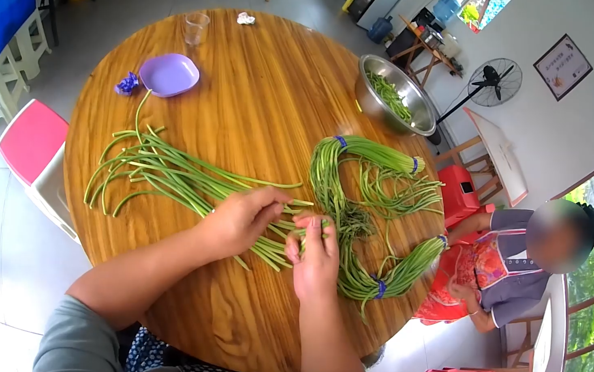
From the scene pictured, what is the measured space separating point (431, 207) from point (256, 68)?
0.669 m

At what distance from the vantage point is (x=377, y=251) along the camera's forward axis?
533 millimetres

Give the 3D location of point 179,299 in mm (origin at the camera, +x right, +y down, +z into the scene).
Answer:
(-179, 177, 326)

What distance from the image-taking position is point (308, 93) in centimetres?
65.7

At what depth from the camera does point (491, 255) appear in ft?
2.384

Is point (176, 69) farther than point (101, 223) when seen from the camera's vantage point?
Yes

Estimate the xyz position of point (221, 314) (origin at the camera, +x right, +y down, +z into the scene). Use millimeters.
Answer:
(-116, 202, 340)

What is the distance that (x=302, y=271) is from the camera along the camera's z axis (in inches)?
13.52

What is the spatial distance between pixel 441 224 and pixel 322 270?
586 millimetres

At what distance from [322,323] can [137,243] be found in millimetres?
307

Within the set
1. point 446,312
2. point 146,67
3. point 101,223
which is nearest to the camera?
point 101,223

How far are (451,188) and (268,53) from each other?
1.288 metres

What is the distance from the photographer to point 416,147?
2.702ft

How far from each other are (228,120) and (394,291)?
20.08 inches

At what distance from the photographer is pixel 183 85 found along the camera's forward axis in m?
0.469

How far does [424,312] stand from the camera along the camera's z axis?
0.819 metres

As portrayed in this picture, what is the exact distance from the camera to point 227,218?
30.3 centimetres

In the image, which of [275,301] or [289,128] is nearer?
[275,301]

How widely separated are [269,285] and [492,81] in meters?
2.981

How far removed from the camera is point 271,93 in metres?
0.593

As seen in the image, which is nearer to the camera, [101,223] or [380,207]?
[101,223]

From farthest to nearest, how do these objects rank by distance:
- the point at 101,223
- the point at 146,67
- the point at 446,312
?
the point at 446,312 > the point at 146,67 > the point at 101,223

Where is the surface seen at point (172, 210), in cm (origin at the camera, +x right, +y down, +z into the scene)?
(-20.6, 4.1, 37.7)
